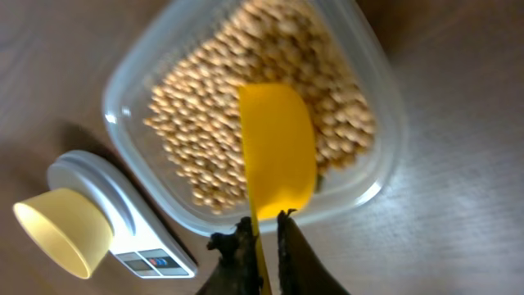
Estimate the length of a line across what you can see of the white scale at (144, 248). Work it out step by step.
Actual size ≈ 21.9 cm
Edges: (62, 156), (179, 278)
Size in pixels = √((179 - 62)² + (278 - 156)²) = 169 px
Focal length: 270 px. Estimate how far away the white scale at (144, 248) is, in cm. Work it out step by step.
Depth = focal length · actual size / size in pixels = 270 · 21.9 / 169 = 35.0 cm
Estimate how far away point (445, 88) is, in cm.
14.4
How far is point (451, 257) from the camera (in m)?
0.19
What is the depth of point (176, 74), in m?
0.16
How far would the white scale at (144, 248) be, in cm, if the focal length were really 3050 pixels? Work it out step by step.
Depth = focal length · actual size / size in pixels = 3050 · 21.9 / 169 = 395.2 cm
